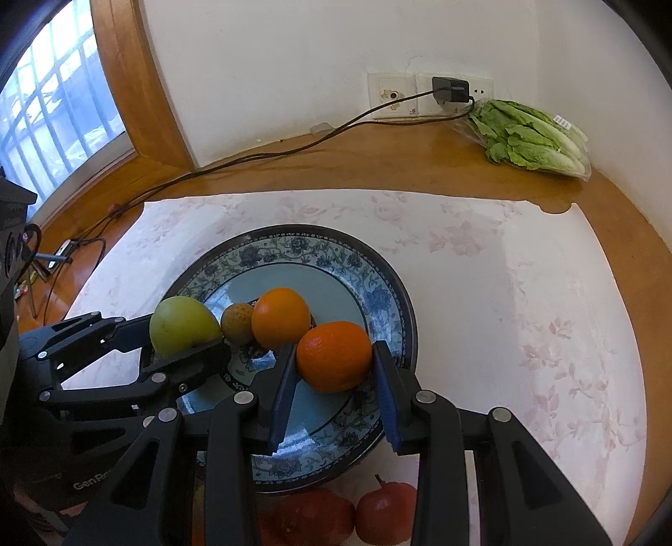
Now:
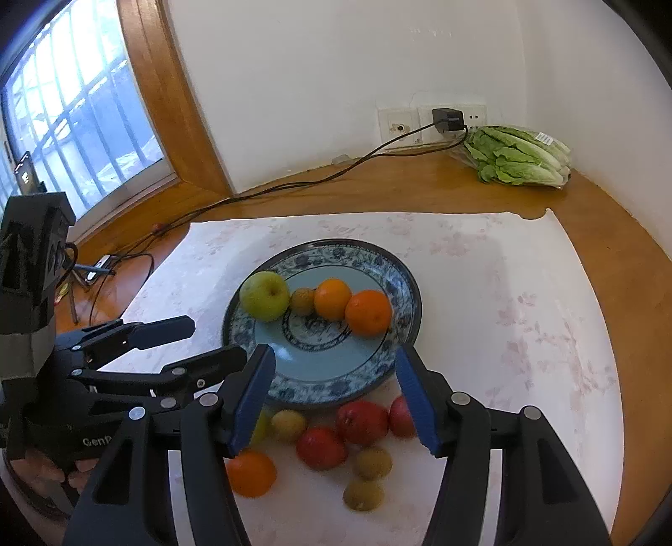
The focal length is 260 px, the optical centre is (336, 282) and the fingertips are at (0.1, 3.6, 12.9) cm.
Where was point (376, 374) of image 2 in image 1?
[340, 448]
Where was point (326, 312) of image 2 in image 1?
[269, 341]
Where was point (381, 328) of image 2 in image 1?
[352, 375]
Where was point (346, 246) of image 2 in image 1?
[310, 236]
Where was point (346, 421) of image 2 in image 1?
[290, 529]
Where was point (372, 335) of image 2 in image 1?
[337, 384]
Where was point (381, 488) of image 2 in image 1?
out of view
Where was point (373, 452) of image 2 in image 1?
out of view
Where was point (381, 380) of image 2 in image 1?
[347, 464]
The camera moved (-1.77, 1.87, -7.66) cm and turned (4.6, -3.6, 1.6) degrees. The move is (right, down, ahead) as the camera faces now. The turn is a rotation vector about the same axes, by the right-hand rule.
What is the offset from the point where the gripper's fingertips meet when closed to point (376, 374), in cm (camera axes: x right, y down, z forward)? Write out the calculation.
In image 1: (340, 448)
Lens distortion: too large to triangulate
Depth by eye ~ 16.8 cm
Right of the camera ~ 2.7 cm
Down from the camera ~ 6.2 cm
From the fingertips = (right, down, depth) - fingertips = (2.7, 6.2, 16.8) - (0.1, 3.6, 12.9) = (2.6, 2.6, 3.9) cm
Would closing now pinch that exact spot? no
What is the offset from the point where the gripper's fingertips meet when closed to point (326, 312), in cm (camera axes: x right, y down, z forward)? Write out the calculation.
In image 1: (269, 341)
Lens distortion: small
Without the rotation = (269, 341) rotated by (-4.6, 3.6, -1.6) degrees = (287, 364)
Disparity in y = 364 - 312 = 52 px
Pixels from centre = 364 - 282 = 82 px
Depth = (focal length * move down - pixels from centre * move ahead) / disparity = (260 * 1.87 - 82 * (-7.66)) / 52 = (486.2 - (-628.12)) / 52 = 1114.32 / 52 = 21.4 cm
Right of the camera = (x - centre x) * depth / focal length = (326 - 336) * 21.4 / 260 = -0.8 cm
Down from the camera = (y - centre y) * depth / focal length = (312 - 282) * 21.4 / 260 = 2.5 cm
From the fingertips = (right, down, depth) - fingertips = (-0.8, 2.5, 21.4) - (0.1, 3.6, 12.9) = (-0.9, -1.1, 8.5) cm
Would closing now pinch that exact spot? no
